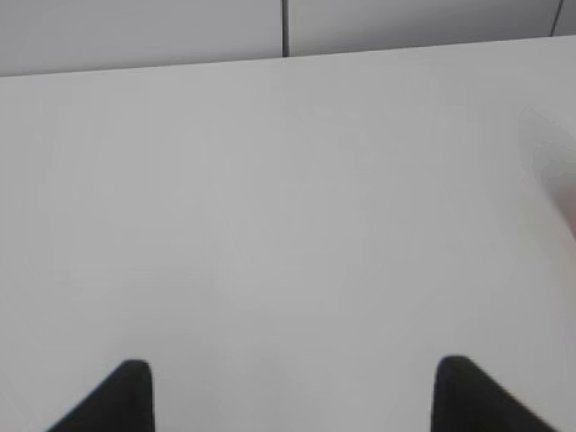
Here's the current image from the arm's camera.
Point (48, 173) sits 57.9 cm from the camera.
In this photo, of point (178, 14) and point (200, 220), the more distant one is point (178, 14).
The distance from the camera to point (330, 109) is 65.2 cm.
